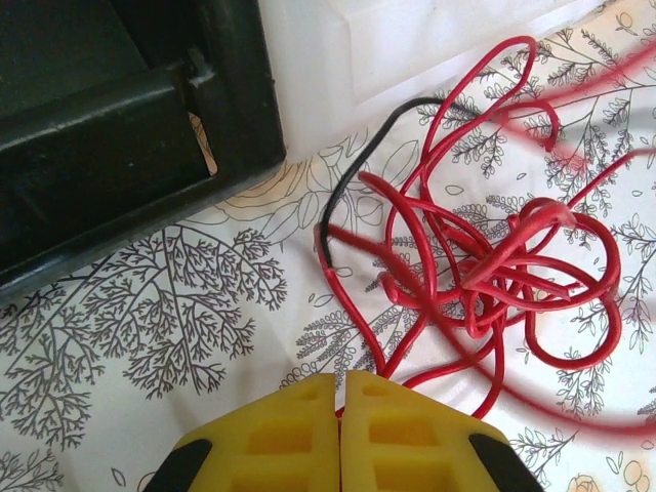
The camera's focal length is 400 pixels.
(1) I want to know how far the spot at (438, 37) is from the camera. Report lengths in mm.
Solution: Roughly 90 mm.
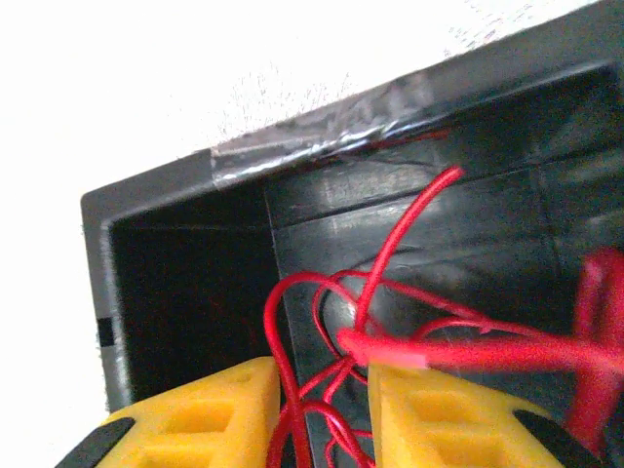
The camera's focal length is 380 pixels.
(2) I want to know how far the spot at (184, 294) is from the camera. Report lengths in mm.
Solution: Roughly 113 mm.
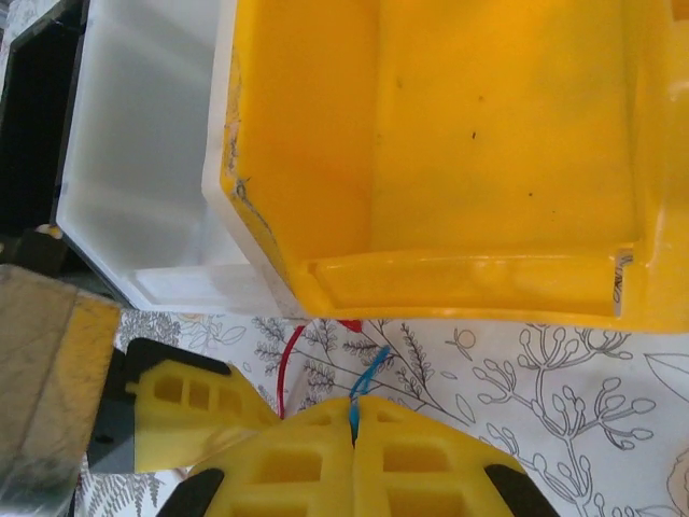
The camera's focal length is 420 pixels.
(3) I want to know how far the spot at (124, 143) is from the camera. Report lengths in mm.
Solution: Roughly 218 mm.
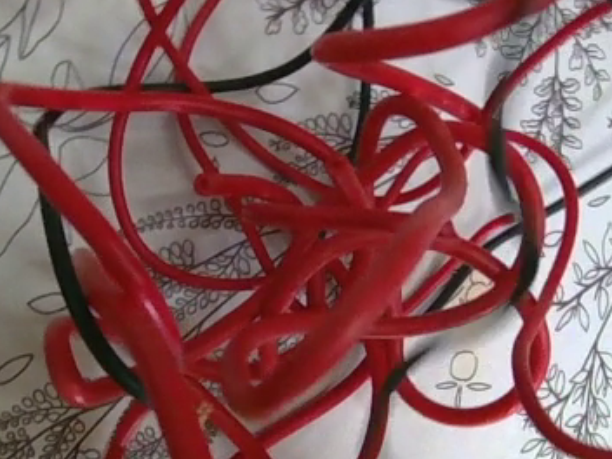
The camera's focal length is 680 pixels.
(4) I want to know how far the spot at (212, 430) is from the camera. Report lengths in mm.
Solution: Roughly 102 mm.
